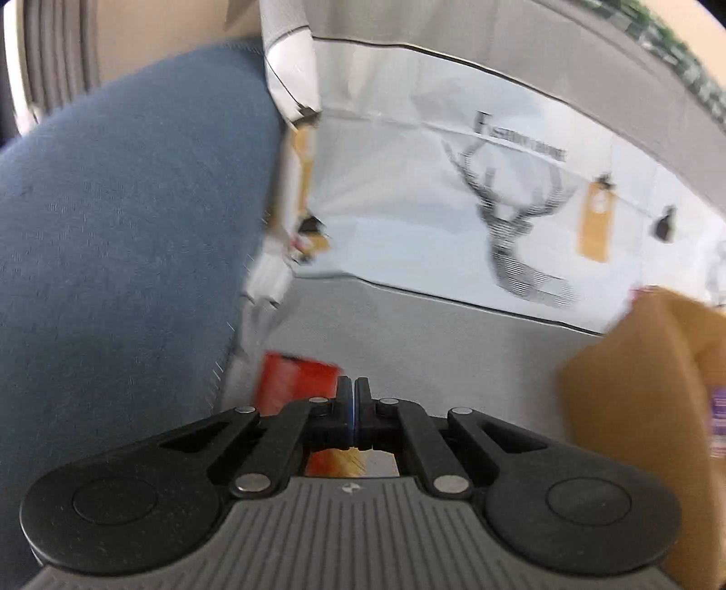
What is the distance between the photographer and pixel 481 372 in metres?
0.258

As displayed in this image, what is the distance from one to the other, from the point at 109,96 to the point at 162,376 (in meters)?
0.174

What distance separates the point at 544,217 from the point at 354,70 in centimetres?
29.4

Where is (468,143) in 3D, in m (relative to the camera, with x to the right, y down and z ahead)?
(0.134, -0.186, 0.346)

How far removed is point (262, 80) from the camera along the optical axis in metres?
0.244

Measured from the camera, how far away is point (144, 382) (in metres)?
0.104

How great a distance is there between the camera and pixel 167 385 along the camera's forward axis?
120mm

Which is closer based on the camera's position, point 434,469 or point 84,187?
point 434,469

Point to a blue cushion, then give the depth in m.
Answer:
[118, 228], 0.104 m

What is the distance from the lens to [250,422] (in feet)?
0.282

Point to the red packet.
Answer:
(296, 380)

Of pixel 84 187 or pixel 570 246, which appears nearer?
pixel 84 187

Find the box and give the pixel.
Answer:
(644,409)

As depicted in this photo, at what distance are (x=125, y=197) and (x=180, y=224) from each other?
1.24 inches

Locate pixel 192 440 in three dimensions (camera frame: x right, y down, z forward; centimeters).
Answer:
(-4.2, 3.6, 7.6)

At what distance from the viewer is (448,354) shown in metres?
0.265

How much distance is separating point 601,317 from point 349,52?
0.427 metres

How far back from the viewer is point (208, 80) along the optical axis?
0.640ft

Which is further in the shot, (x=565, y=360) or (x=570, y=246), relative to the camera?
(x=570, y=246)

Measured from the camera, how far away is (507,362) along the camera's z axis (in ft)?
0.886
